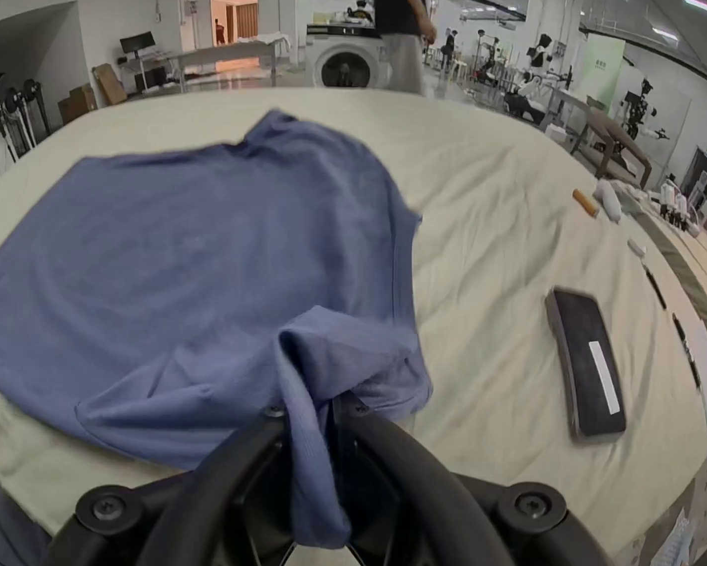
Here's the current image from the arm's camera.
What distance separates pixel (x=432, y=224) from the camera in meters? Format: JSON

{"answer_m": 0.33}

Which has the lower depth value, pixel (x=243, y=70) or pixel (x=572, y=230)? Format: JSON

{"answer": "pixel (x=572, y=230)"}

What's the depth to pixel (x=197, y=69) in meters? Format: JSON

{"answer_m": 4.54}

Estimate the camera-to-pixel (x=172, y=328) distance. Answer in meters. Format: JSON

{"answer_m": 0.21}

